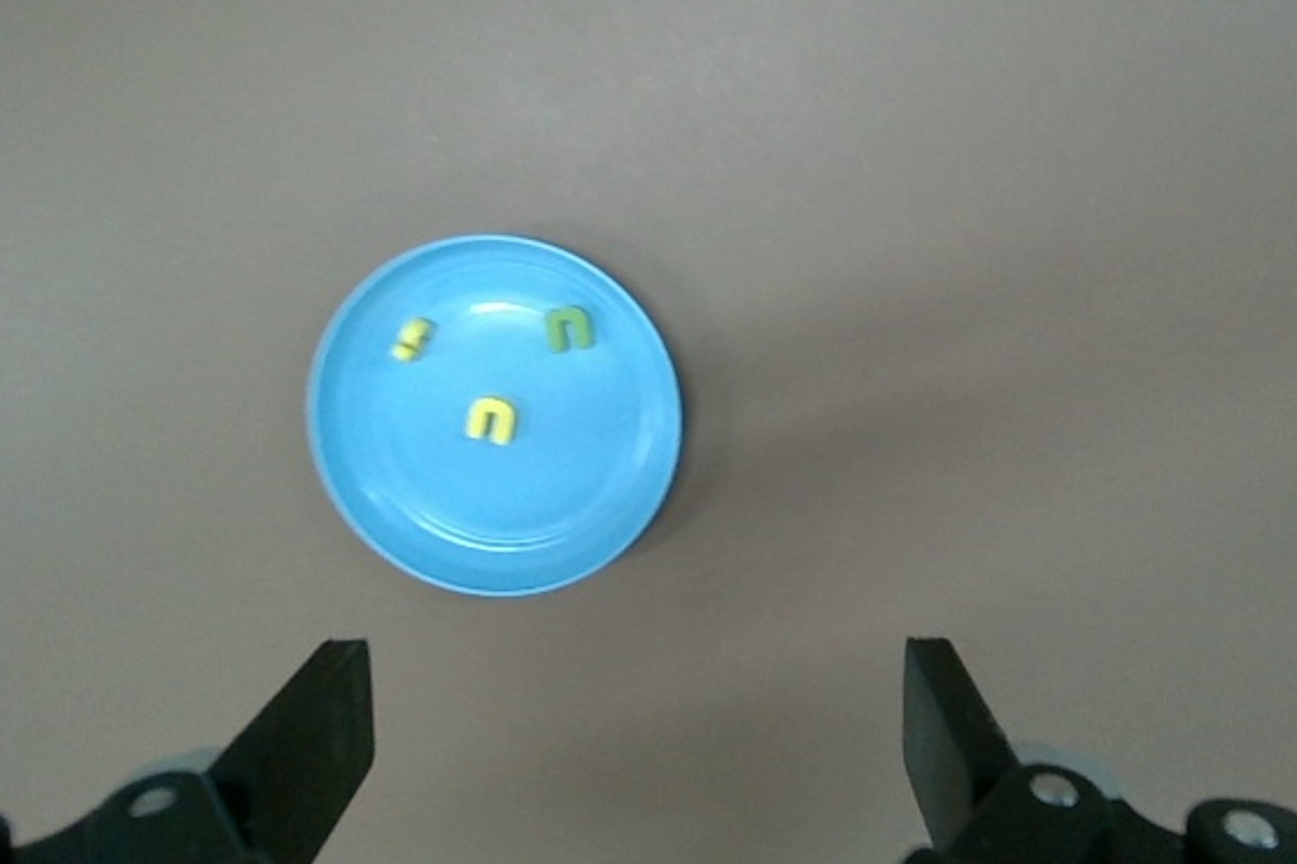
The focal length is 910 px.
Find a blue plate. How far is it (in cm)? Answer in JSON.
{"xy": [497, 399], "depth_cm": 49.3}
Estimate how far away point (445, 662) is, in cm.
52.4
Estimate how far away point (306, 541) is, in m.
0.514
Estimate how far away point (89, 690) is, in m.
0.526
